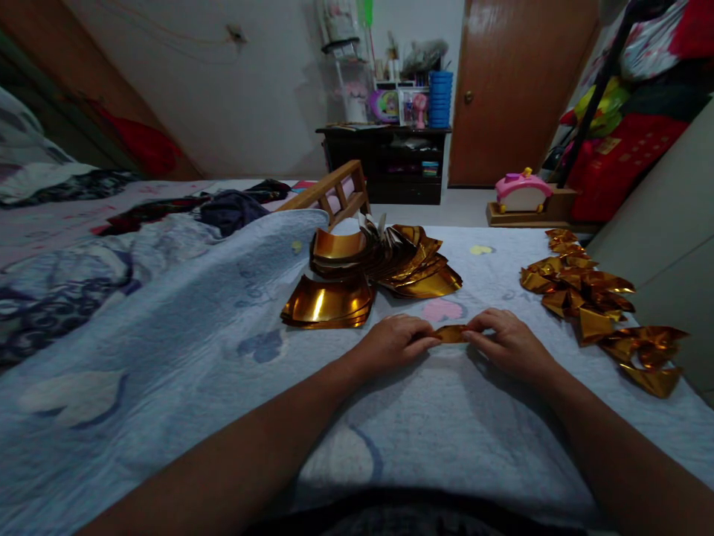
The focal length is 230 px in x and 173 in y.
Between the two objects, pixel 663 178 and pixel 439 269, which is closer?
pixel 439 269

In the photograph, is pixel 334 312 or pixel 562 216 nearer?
pixel 334 312

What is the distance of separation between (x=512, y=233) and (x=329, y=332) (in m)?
0.533

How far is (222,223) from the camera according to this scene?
62.1cm

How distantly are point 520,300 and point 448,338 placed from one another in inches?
6.87

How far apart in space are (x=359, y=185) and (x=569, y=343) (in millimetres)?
1116

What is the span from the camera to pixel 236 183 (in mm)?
1296

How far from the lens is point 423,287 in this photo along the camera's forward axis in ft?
1.355

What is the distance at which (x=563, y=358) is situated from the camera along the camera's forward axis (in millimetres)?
265

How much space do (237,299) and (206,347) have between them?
111 mm

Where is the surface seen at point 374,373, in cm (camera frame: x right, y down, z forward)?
(2.2, 16.4, 27.8)

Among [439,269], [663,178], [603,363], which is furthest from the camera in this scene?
[663,178]

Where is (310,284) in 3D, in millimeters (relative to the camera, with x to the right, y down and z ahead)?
(-74, 38, 436)

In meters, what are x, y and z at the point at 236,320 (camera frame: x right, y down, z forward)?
(-0.208, 0.126, 0.497)

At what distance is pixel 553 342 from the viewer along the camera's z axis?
28.3 cm

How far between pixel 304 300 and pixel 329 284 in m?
0.052

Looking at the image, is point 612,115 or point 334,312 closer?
point 334,312

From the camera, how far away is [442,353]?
12.52 inches

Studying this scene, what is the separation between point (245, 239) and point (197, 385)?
0.324 m

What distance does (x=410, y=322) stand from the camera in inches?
11.77

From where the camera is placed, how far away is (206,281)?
451 millimetres

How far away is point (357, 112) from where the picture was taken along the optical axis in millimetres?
1715

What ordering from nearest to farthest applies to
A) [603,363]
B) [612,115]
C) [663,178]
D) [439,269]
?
[603,363], [439,269], [663,178], [612,115]
